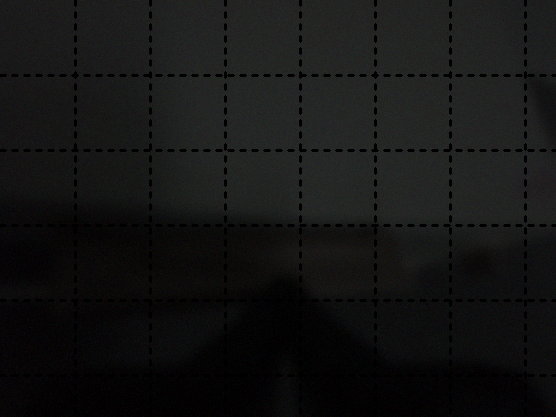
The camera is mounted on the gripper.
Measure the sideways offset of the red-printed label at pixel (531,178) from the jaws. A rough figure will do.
147mm right
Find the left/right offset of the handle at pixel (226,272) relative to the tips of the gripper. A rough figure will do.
21mm left
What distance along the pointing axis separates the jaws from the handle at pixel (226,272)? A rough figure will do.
14mm
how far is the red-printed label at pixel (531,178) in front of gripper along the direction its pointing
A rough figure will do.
124mm
